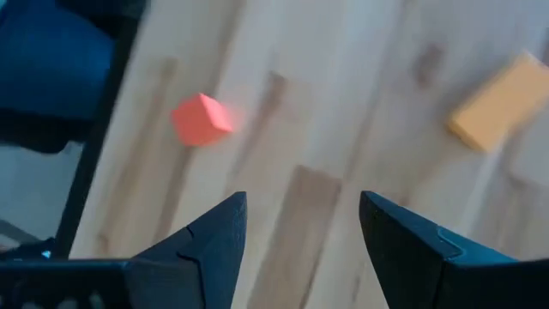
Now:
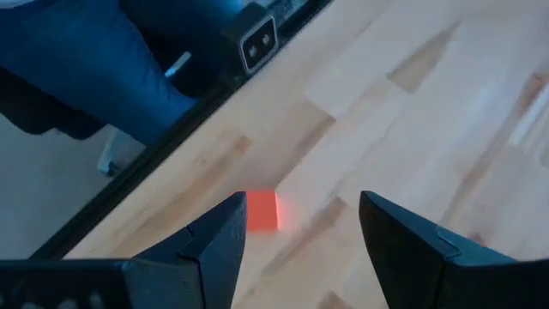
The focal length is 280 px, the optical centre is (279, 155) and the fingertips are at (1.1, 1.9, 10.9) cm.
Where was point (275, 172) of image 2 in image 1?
[209, 77]
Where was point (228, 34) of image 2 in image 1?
out of view
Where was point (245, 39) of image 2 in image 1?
out of view
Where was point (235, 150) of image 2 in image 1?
[166, 77]
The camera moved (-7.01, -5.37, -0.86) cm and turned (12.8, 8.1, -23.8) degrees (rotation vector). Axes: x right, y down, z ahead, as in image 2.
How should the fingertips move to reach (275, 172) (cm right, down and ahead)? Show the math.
Same point in image 1: (209, 77)
Lens distortion: small
Corrected for the turn = (209, 77) rotated by (-12.8, -8.1, 23.8) degrees = (196, 109)
Shift in x = 196 - 275 = -79 px
Pixels from centre = 196 - 279 = -83 px
Depth = (focal length · move right - pixels from centre · move ahead) / shift = (280 · (-7.01) - (-83) · (-0.86)) / (-79) = (-1962.8 - 71.38) / (-79) = -2034.18 / (-79) = 25.7 cm
Right of the camera = (x - centre x) · depth / focal length = (275 - 279) · 25.7 / 280 = -0.4 cm
Down from the camera = (y - centre y) · depth / focal length = (172 - 155) · 25.7 / 280 = 1.6 cm
From the fingertips = (right, down, depth) - fingertips = (-0.4, 1.6, 25.7) - (1.1, 1.9, 10.9) = (-1.5, -0.3, 14.8) cm
Would closing now pinch that exact spot? no
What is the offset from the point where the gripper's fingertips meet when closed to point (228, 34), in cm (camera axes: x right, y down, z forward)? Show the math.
Same point in image 1: out of view, so can't triangulate
Depth by eye ≈ 23.3 cm
Right of the camera = (x - centre x) · depth / focal length = (228 - 279) · 23.3 / 280 = -4.2 cm
Down from the camera = (y - centre y) · depth / focal length = (34 - 155) · 23.3 / 280 = -10.1 cm
From the fingertips = (right, down, depth) - fingertips = (-4.2, -10.1, 23.3) - (1.1, 1.9, 10.9) = (-5.3, -12.0, 12.4) cm
Would closing now pinch that exact spot? no
